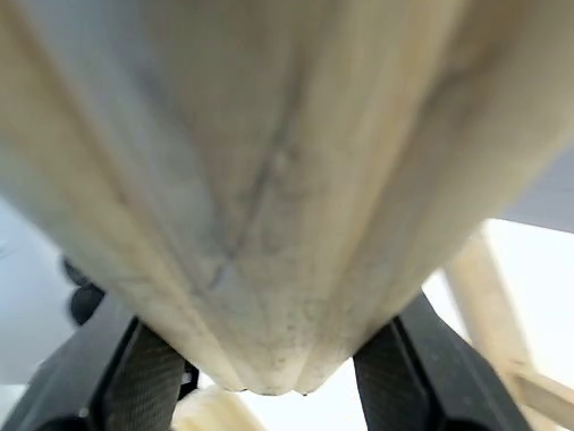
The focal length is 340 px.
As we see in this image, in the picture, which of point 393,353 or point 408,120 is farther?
point 393,353

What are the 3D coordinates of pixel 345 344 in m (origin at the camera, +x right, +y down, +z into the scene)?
(0.012, 0.027, 0.072)

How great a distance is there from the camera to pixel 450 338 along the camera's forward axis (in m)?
0.063

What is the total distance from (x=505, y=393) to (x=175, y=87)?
66 mm

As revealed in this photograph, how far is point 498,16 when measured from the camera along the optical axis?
34mm

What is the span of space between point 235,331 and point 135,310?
19mm

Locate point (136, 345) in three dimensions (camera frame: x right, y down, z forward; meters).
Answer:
(-0.027, 0.024, 0.060)

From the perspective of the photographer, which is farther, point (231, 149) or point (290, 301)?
point (290, 301)

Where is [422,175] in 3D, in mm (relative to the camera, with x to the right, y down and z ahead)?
(16, -5, 43)

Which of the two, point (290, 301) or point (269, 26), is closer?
point (269, 26)

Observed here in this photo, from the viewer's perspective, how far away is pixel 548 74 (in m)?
0.036

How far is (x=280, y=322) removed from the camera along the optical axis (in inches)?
2.46

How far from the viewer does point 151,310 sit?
0.062 meters

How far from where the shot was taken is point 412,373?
0.058 meters

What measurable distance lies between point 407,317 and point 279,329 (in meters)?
0.025

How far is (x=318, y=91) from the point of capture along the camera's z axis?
35 mm

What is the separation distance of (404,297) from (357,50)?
0.147 ft

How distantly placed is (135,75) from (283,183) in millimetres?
19

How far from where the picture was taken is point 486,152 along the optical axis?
0.041 m

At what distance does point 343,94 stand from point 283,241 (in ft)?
0.069

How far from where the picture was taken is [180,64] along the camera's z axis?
0.033 meters
